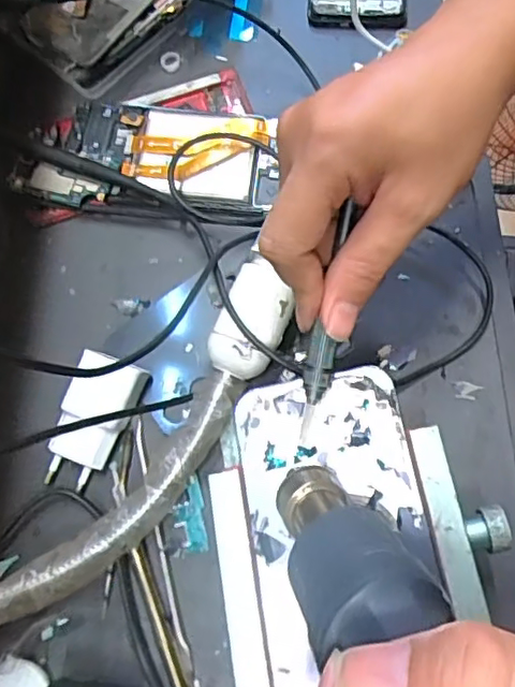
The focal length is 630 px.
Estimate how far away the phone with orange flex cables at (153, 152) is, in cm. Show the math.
Edges: (80, 148), (277, 165)
Physical size ≈ 13.0 cm
Apparent size = √((277 - 80)² + (165 - 148)²) = 198 px
Distance = focal length × physical size / apparent size = 630 × 13.0 / 198 = 41.4 cm
